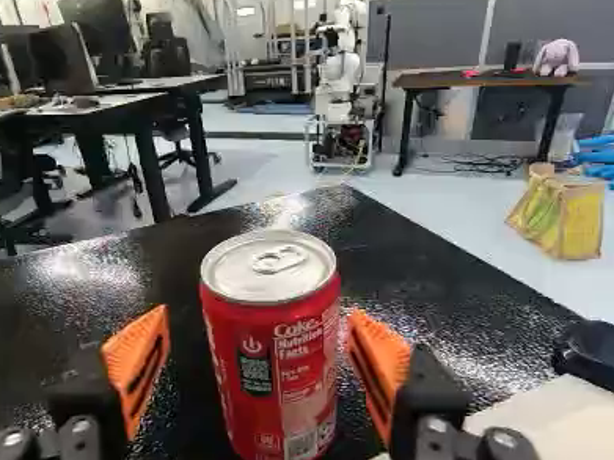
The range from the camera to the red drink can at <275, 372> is 14 cm.
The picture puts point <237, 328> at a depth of 13 cm.
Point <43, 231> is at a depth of 224 cm.
